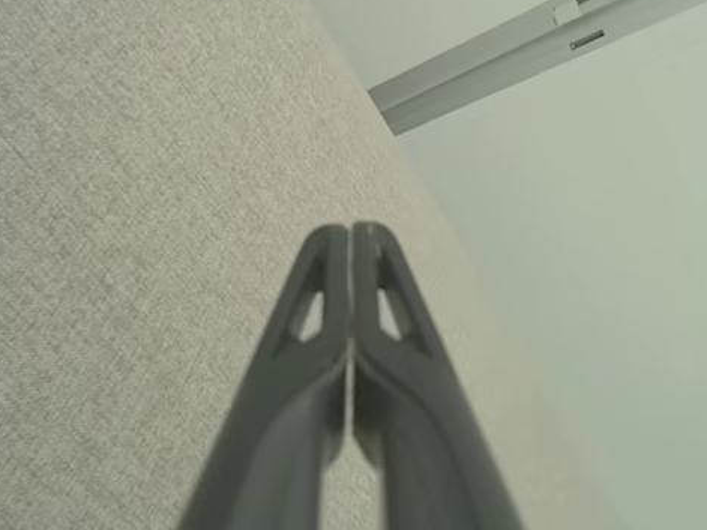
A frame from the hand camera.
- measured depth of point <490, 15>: 727mm
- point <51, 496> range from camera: 177mm
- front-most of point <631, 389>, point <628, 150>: point <628, 150>
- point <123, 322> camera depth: 208mm
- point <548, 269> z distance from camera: 919mm
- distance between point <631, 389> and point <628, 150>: 374mm
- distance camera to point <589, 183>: 834mm
